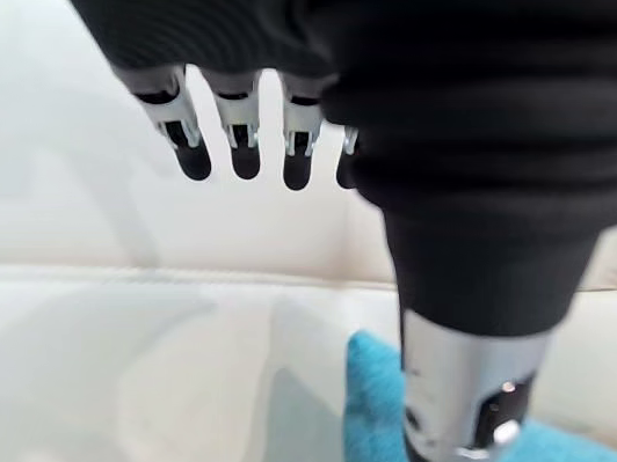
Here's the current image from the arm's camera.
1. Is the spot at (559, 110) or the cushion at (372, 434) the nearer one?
The spot at (559, 110) is nearer.
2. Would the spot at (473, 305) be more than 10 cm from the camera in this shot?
no
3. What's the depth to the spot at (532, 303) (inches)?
Close to 2 in.
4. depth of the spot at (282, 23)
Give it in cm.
That's 6 cm.
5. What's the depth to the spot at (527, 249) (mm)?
I'd estimate 49 mm.
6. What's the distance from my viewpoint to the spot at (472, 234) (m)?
Looks like 0.05 m.
